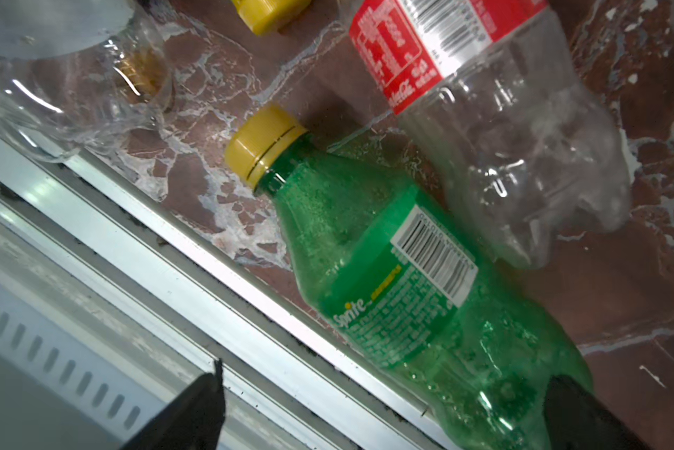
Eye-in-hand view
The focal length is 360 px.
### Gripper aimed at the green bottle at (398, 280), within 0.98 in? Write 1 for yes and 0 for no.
1

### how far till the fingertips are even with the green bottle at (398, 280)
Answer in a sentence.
The approach depth from the fingertips to the green bottle at (398, 280) is about 0.028 m.

